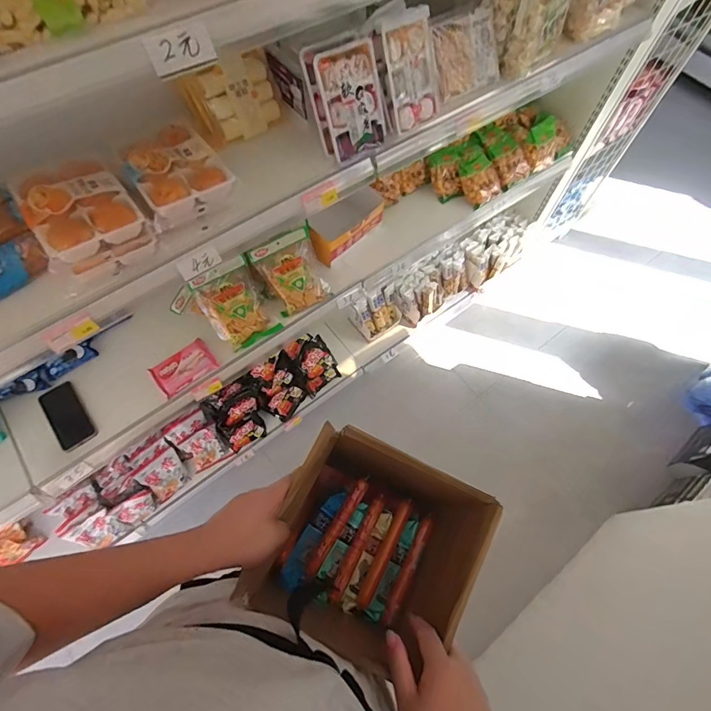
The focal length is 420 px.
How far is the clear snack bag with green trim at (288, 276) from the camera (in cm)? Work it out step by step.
Opposite edges: (274, 238), (307, 309)
Actual size across the view ≈ 19.8 cm
Size in pixels = √((307 − 274)² + (309 − 238)²) = 78 px
Depth = focal length × actual size ÷ size in pixels = 420 × 19.8 ÷ 78 = 106.6 cm
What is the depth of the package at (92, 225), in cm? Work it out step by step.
Opposite edges: (57, 166), (116, 269)
Actual size across the view ≈ 17.8 cm
Size in pixels = √((116 − 57)² + (269 − 166)²) = 119 px
Depth = focal length × actual size ÷ size in pixels = 420 × 17.8 ÷ 119 = 62.8 cm
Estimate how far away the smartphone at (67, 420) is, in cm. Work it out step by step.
Opposite edges: (51, 388), (80, 445)
Actual size across the view ≈ 14.6 cm
Size in pixels = √((80 − 51)² + (445 − 388)²) = 64 px
Depth = focal length × actual size ÷ size in pixels = 420 × 14.6 ÷ 64 = 95.8 cm
